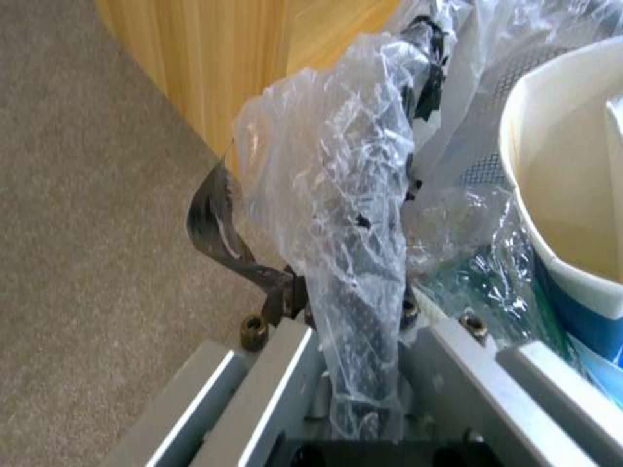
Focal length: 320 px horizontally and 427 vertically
Find the depth of the surface at (121, 219).

Somewhere near 41.9 cm.

Which sits further from the lens, the surface at (148, 301) or the surface at (36, 63)?

I think the surface at (36, 63).

How much further from the lens than the surface at (221, 326) is the surface at (128, 39)?

Just about 9.9 cm.

What is the distance between the camera and the surface at (195, 305)?

The depth is 39.9 cm.

